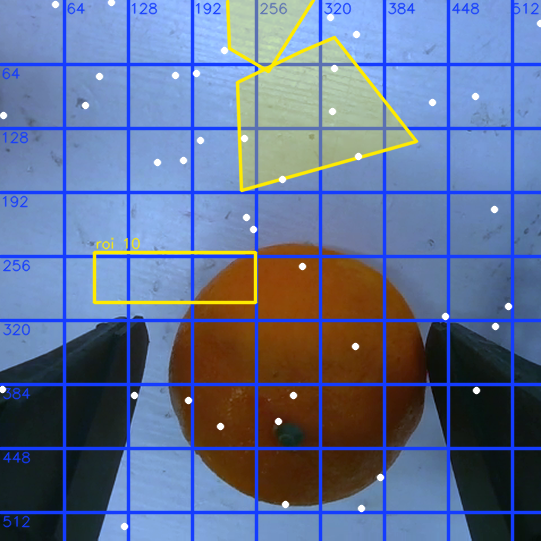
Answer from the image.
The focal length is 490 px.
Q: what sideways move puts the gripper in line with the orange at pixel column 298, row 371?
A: 0.004 metres to the right.
